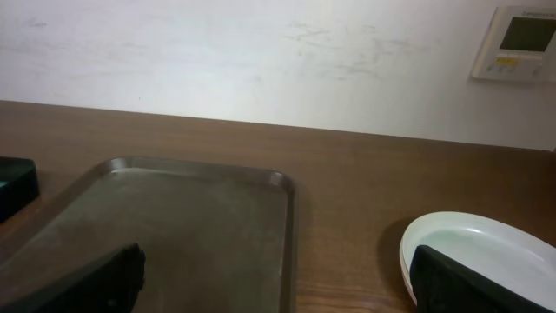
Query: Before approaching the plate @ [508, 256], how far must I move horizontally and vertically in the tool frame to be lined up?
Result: Right by 26.8 centimeters, then down by 16.8 centimeters.
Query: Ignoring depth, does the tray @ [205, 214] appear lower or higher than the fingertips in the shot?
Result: Higher.
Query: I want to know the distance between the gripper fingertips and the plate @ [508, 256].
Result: 36.1 centimeters.
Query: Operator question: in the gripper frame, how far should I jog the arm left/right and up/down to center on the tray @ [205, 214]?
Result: Left by 9.1 centimeters, then down by 14.5 centimeters.
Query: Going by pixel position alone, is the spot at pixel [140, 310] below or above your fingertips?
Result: Below.
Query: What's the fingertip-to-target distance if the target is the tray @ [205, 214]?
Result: 28.1 centimeters.
